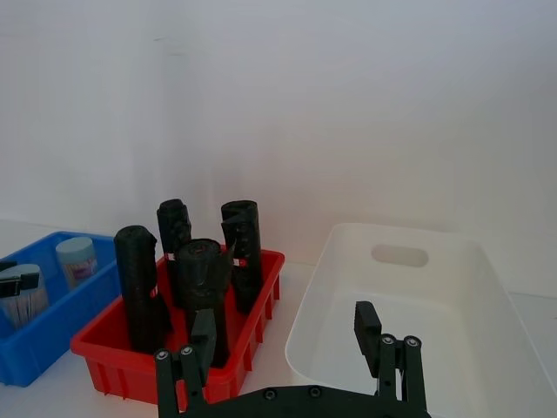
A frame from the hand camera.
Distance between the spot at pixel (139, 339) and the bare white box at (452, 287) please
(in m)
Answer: 0.422
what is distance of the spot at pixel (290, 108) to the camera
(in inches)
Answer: 20.8
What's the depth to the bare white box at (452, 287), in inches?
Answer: 19.2
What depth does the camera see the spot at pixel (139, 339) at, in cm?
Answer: 39.9
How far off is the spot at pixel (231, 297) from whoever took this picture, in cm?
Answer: 51.5
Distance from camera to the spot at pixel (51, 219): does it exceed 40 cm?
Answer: yep
